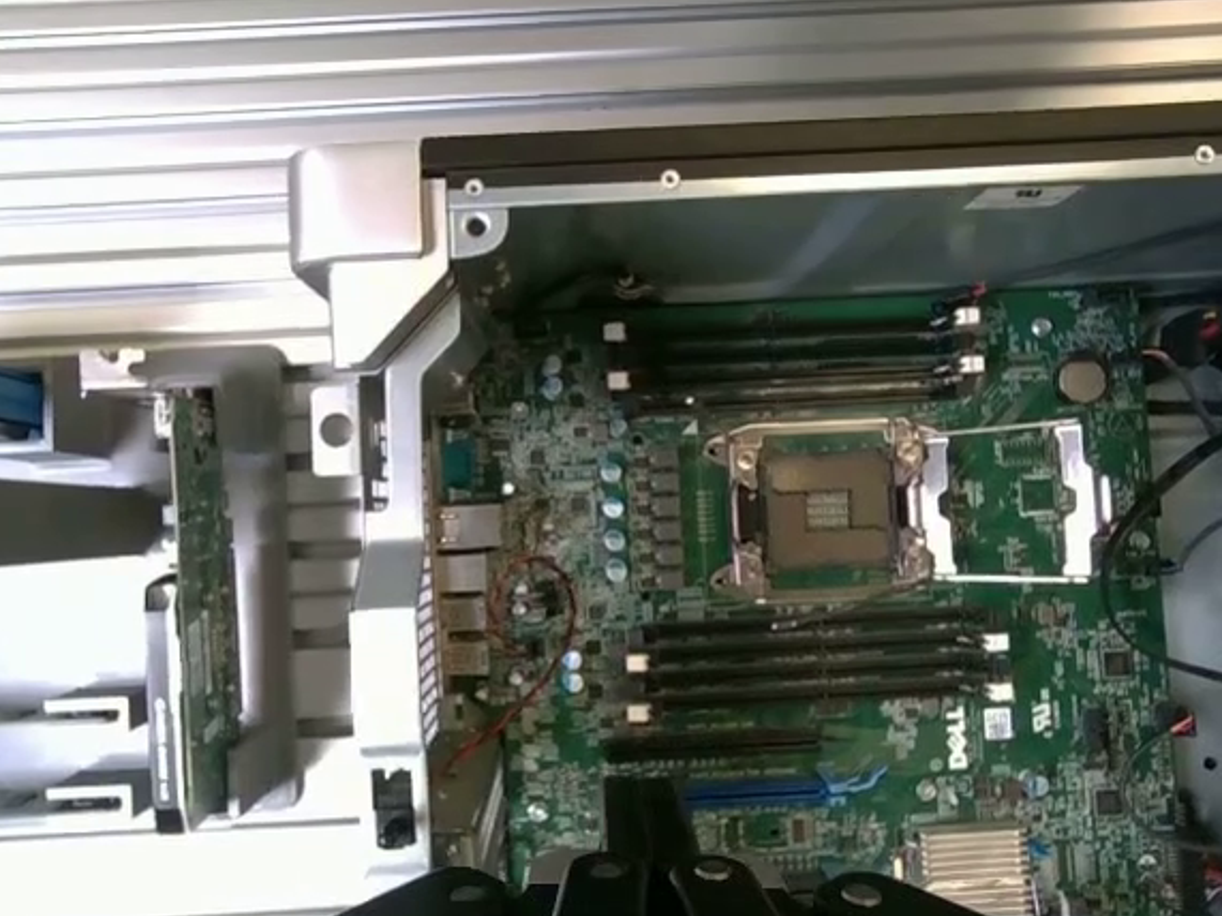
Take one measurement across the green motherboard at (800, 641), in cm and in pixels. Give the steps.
True size ≈ 26.9 cm
Opposite edges: (485, 657), (1107, 627)
Size in pixels = √((1107 − 485)² + (657 − 627)²) = 623 px
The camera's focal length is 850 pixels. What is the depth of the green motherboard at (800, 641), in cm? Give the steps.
Depth = focal length × true size ÷ size in pixels = 850 × 26.9 ÷ 623 = 36.7 cm
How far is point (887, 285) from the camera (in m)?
0.352
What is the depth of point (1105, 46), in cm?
38.2
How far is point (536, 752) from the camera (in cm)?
35.9
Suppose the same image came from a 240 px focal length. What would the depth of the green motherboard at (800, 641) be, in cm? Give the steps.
Depth = focal length × true size ÷ size in pixels = 240 × 26.9 ÷ 623 = 10.4 cm
